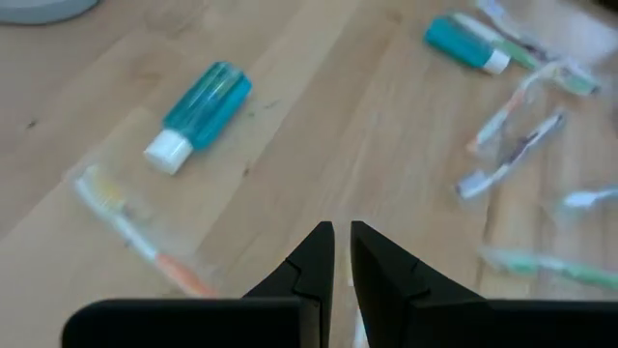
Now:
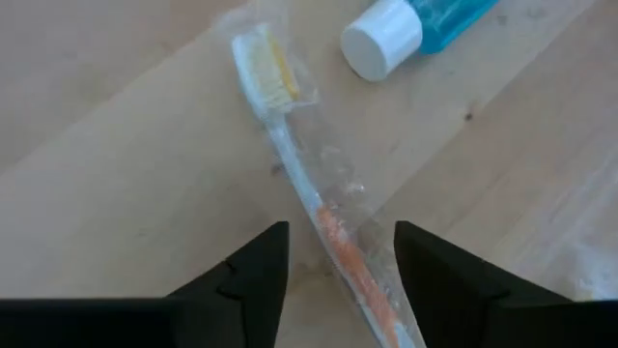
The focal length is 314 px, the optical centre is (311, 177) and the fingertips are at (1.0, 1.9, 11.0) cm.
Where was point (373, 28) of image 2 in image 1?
[157, 151]
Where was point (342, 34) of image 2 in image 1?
[144, 158]
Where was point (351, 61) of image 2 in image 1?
[155, 166]
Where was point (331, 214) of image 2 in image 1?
[169, 259]
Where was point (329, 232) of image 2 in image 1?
[171, 270]
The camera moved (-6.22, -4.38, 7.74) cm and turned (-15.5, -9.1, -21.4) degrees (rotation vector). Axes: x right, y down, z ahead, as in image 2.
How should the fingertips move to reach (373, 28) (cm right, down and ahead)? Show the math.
Same point in image 1: (157, 151)
Lens distortion: small
With the camera's turn undone = (157, 151) rotated by (15.5, 9.1, 21.4) degrees = (240, 19)
Parallax in x = 240 − 373 = -133 px
Pixels from centre = 240 − 311 = -71 px
Depth = (focal length × move right − pixels from centre × move ahead) / parallax = (314 × (-6.22) − (-71) × 7.74) / (-133) = (-1953.08 − (-549.54)) / (-133) = -1403.54 / (-133) = 10.6 cm
Right of the camera = (x − centre x) × depth / focal length = (373 − 311) × 10.6 / 314 = 2.1 cm
Down from the camera = (y − centre y) × depth / focal length = (28 − 177) × 10.6 / 314 = -5.0 cm
Offset = (right, down, depth) − fingertips = (2.1, -5.0, 10.6) − (1.0, 1.9, 11.0) = (1.1, -6.9, -0.4) cm
Is that point where the fingertips would close? no
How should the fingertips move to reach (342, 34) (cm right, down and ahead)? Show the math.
Same point in image 1: (144, 158)
Lens distortion: small
With the camera's turn undone = (144, 158) rotated by (15.5, 9.1, 21.4) degrees = (226, 22)
Parallax in x = 226 − 342 = -116 px
Pixels from centre = 226 − 311 = -85 px
Depth = (focal length × move right − pixels from centre × move ahead) / parallax = (314 × (-6.22) − (-85) × 7.74) / (-116) = (-1953.08 − (-657.9)) / (-116) = -1295.18 / (-116) = 11.2 cm
Right of the camera = (x − centre x) × depth / focal length = (342 − 311) × 11.2 / 314 = 1.1 cm
Down from the camera = (y − centre y) × depth / focal length = (34 − 177) × 11.2 / 314 = -5.1 cm
Offset = (right, down, depth) − fingertips = (1.1, -5.1, 11.2) − (1.0, 1.9, 11.0) = (0.1, -7.0, 0.2) cm
Is that point where the fingertips would close? no
